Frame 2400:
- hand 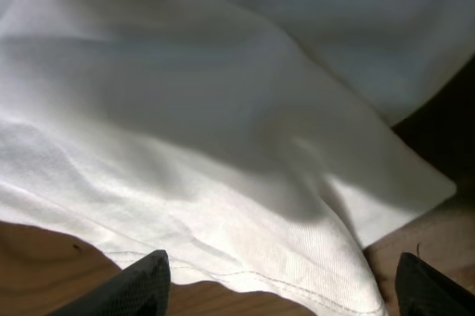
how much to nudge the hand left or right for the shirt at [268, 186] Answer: 0.5 centimeters left
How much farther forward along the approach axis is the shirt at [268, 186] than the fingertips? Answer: 1.6 centimeters
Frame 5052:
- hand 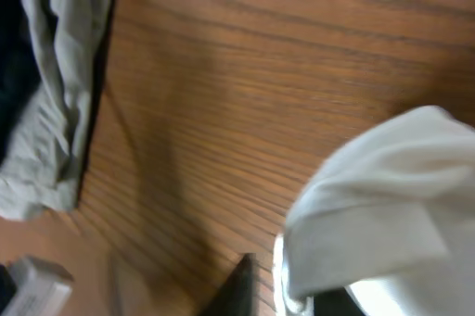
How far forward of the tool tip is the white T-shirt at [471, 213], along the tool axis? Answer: 3.9 centimeters
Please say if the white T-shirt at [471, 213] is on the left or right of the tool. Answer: right
